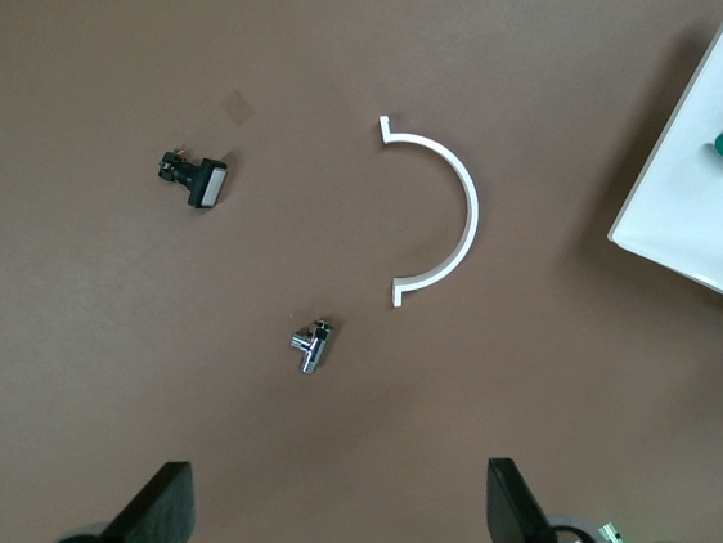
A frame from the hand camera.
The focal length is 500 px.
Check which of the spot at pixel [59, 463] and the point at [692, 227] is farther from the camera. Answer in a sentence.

The more distant is the spot at pixel [59, 463].

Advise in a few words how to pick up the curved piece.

Grip across its narrow band, gently.

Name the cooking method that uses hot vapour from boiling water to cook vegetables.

Steaming

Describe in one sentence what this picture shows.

A black fitting-like part with a pale face, a white curved strip and a small chrome T-shaped fitting lie on a brown surface, with part of a white flat object at the right and dark gripper fingers at the bottom.

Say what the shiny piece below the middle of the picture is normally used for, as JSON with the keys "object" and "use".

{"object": "T-shaped metal pipe fitting", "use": "joining or branching pipes or hoses"}

